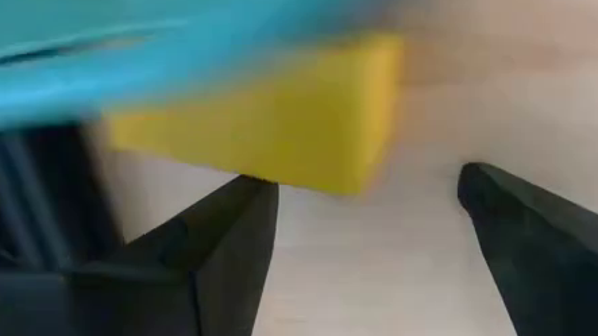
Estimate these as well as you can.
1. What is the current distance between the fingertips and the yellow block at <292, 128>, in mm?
The fingertips are 33 millimeters from the yellow block at <292, 128>.
